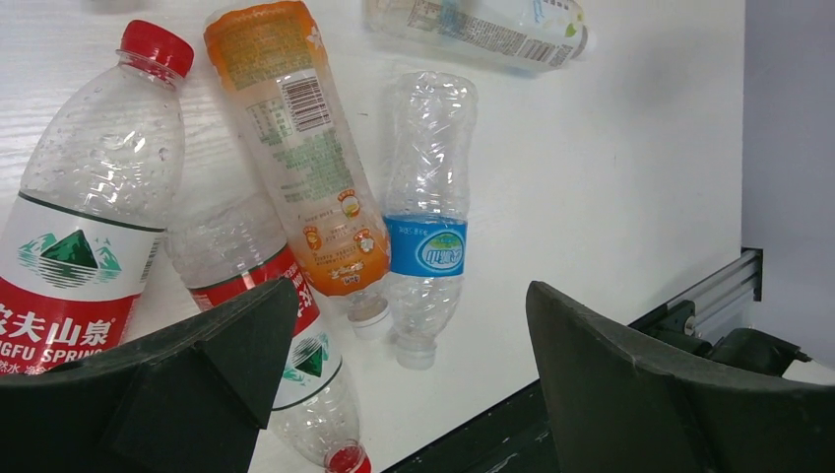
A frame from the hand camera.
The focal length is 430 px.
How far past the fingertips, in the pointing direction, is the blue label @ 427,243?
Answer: 10.9 cm
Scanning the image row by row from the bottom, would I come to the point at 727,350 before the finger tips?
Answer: yes
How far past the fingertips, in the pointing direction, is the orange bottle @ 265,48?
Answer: 14.1 cm
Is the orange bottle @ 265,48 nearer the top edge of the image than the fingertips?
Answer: yes
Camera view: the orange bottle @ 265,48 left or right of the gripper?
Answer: left
